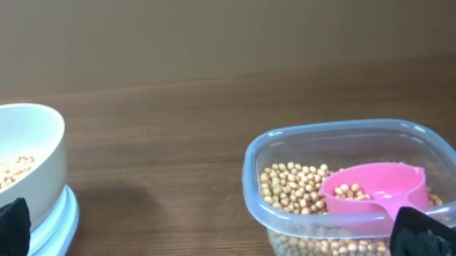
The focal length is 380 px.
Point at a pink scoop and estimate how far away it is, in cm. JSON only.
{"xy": [389, 180], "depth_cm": 30.3}
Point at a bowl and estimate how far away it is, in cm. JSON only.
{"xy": [5, 132], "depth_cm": 38.3}
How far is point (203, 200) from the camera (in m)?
0.373
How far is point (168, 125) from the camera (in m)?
0.514
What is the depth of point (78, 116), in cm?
57.2
